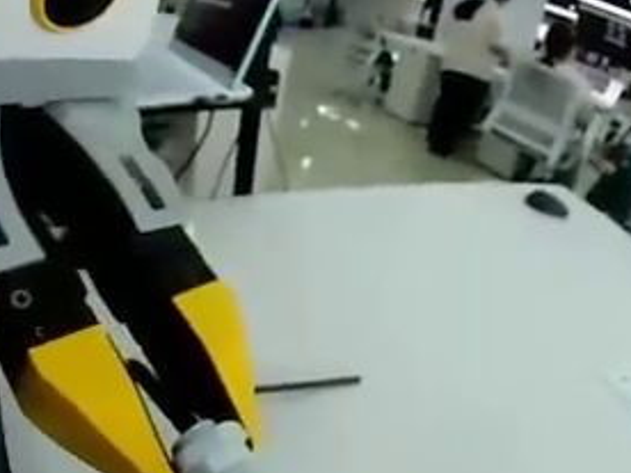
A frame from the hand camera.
Range to point 611,108? Tell me briefly.
Roughly 311.8 cm from the viewpoint.
what depth is point 355,355 at
Tell me briefly.
Depth: 43.1 cm.
what depth is point 590,23 at
Answer in a sentence.
I'd estimate 295.6 cm.
Which is farther from the spot the photo was taken from, point 410,321 or point 298,462? Tell me briefly.
Looks like point 410,321.
Which would the camera see as farther away: point 314,149 or point 515,254? Answer in a sentence.
My answer is point 314,149.
Q: distance between point 355,355 and point 590,23? Tell me briefly.
Looks like 369.2 cm.
What is the true 3D distance from point 314,149 to point 611,108? Tell me briefly.
~229.0 cm
